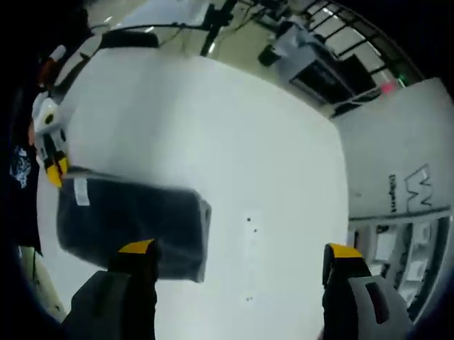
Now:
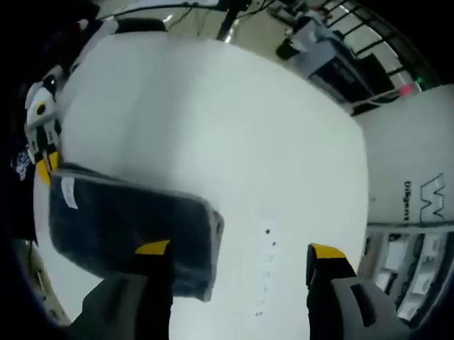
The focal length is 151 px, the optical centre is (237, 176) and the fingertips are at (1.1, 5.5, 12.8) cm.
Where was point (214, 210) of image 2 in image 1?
[202, 198]
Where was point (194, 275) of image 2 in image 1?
[187, 257]
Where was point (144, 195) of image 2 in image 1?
[146, 189]
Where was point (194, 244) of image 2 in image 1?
[186, 228]
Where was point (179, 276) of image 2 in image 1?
[175, 258]
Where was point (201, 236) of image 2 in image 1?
[192, 222]
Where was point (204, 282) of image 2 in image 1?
[197, 264]
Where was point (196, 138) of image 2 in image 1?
[182, 141]
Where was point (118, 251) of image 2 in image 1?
[119, 242]
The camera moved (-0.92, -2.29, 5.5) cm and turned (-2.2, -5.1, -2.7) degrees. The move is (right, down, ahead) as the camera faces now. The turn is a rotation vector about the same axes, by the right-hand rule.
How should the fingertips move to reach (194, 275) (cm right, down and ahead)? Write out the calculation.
Same point in image 1: (187, 257)
Lens distortion: too large to triangulate
Depth: about 18.2 cm
Right of the camera: about -6.4 cm
Down from the camera: about 14.8 cm
From the fingertips = (right, down, depth) - fingertips = (-6.4, 14.8, 18.2) - (1.1, 5.5, 12.8) = (-7.5, 9.3, 5.4) cm
Between the fingers? no
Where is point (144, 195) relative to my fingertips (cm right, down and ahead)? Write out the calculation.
Same point in image 1: (146, 189)
Lens distortion: too large to triangulate
Depth: about 17.7 cm
Right of the camera: about -12.7 cm
Down from the camera: about 2.5 cm
From the fingertips = (right, down, depth) - fingertips = (-12.7, 2.5, 17.7) - (1.1, 5.5, 12.8) = (-13.8, -3.0, 4.9) cm
Between the fingers? no
